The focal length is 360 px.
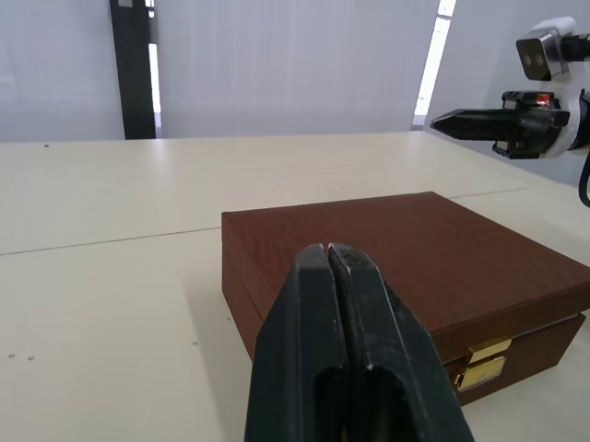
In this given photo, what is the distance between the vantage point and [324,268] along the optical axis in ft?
0.250

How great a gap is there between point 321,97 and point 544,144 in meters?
0.660

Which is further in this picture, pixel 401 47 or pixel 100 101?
pixel 401 47

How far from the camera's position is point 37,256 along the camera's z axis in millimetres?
336

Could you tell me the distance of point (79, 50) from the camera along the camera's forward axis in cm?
69.5

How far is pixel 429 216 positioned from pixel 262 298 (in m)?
0.162

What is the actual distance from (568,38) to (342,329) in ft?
1.199

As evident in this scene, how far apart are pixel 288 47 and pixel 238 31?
0.119 m

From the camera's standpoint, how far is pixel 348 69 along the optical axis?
0.913 m

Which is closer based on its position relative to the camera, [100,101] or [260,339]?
[260,339]

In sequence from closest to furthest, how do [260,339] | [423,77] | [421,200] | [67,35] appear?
1. [260,339]
2. [421,200]
3. [67,35]
4. [423,77]

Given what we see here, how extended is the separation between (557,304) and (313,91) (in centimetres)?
78.5

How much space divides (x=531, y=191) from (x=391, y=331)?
2.236 ft

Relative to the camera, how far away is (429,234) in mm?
270

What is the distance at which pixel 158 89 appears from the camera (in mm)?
775

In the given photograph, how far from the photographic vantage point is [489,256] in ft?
0.817

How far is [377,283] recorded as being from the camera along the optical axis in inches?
2.85

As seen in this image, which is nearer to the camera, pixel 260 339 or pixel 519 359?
pixel 260 339

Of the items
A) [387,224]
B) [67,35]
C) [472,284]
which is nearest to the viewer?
[472,284]

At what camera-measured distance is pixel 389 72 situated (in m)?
0.961

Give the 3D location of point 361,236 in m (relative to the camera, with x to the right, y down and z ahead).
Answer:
(0.047, 0.012, 0.259)

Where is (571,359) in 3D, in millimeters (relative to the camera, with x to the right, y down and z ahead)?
(216, 110, 282)

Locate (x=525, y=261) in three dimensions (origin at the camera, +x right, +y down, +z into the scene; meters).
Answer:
(0.159, 0.028, 0.248)
